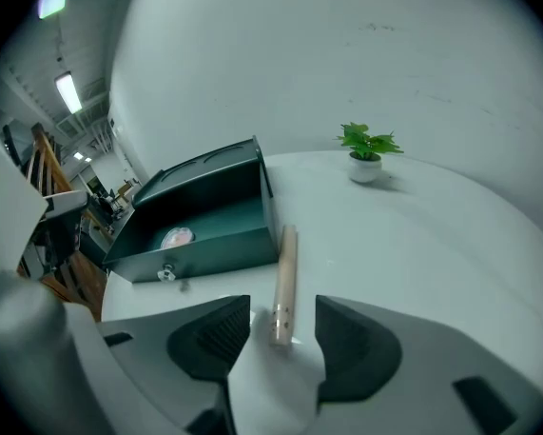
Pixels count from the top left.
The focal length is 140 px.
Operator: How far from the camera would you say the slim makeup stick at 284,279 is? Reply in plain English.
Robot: From the lens, the slim makeup stick at 284,279 is about 4.5 in away.
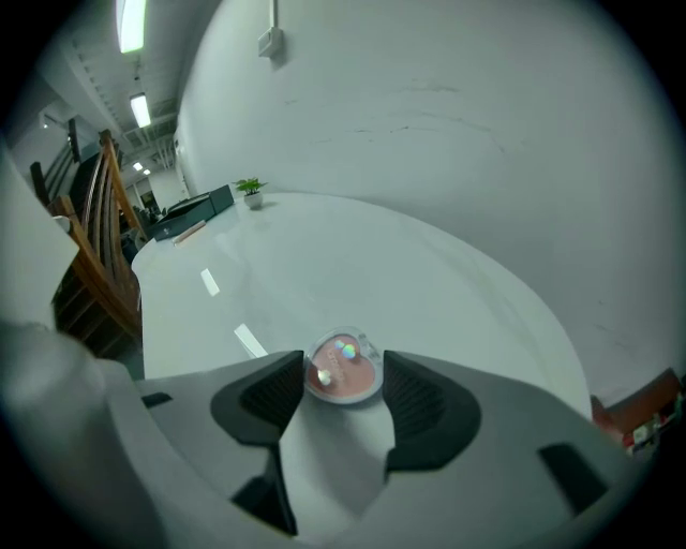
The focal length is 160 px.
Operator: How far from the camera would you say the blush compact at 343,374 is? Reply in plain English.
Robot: From the lens, the blush compact at 343,374 is about 3.7 in away.
